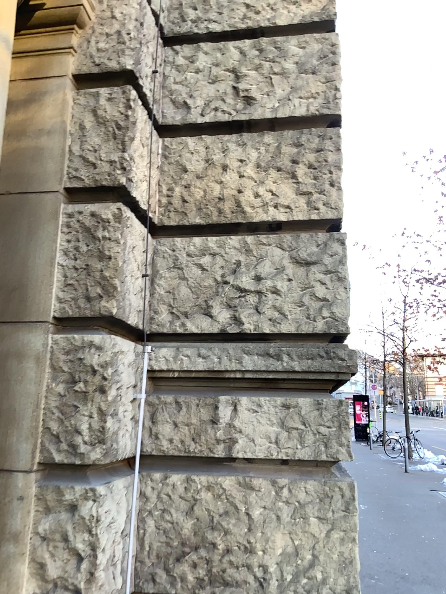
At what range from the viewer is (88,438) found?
1702mm

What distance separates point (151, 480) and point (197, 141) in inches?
60.4

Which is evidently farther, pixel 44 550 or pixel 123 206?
pixel 123 206

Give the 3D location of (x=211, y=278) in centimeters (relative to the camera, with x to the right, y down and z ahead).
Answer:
(-5, -5, 219)

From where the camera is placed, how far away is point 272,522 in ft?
6.23

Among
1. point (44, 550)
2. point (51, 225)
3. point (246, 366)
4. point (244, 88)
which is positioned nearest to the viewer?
point (44, 550)

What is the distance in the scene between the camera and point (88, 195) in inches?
76.6

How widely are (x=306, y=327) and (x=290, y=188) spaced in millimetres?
634

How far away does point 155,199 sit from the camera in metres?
2.31

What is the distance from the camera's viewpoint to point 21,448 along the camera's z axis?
1693mm

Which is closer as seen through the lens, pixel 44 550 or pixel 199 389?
pixel 44 550

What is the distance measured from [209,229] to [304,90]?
0.80 meters

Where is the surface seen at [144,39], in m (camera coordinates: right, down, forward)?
(-0.37, -1.18, 2.31)

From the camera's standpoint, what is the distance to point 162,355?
2.09 meters

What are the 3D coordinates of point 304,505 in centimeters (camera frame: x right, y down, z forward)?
(32, 83, 189)

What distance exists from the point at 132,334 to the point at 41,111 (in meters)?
0.98

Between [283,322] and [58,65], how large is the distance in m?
1.43

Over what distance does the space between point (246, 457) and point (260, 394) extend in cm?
26

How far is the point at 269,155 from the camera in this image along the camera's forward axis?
7.45ft

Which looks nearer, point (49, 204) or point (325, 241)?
point (49, 204)

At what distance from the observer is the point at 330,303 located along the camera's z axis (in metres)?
2.06

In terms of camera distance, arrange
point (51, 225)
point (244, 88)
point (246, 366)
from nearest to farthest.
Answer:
point (51, 225) < point (246, 366) < point (244, 88)

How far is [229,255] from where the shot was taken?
7.20 feet
